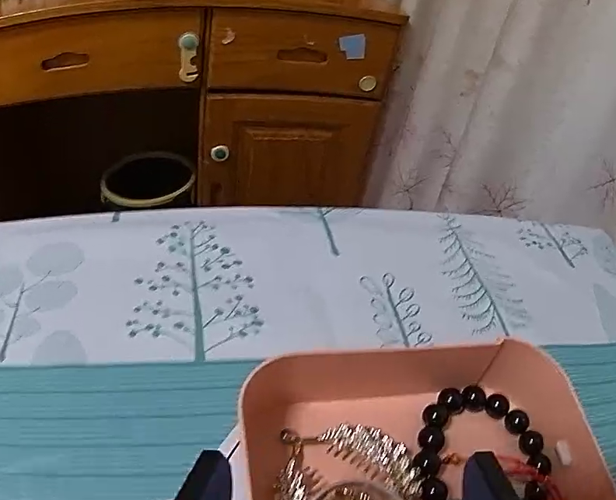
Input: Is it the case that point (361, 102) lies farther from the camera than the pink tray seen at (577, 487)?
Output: yes
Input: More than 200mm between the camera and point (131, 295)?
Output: yes
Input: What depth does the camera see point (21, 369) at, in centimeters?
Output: I'd say 24.1cm.
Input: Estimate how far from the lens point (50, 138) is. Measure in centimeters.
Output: Maybe 97.2cm.
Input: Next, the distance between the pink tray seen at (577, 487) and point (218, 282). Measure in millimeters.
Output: Just about 252mm.
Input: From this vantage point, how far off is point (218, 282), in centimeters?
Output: That's 31.3cm.
